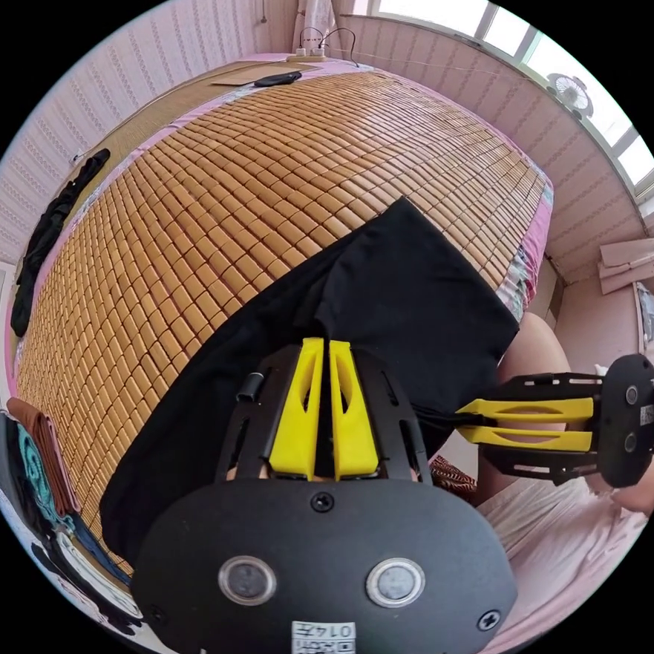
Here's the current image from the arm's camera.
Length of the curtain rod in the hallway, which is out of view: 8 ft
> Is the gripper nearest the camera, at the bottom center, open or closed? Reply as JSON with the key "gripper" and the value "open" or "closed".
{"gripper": "closed"}
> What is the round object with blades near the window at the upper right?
An electric fan
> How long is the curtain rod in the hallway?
8 ft
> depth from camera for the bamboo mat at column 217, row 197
28.4 centimeters
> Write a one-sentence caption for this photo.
Two grippers with yellow fingers work with a black garment on a bed in a pink-walled room.
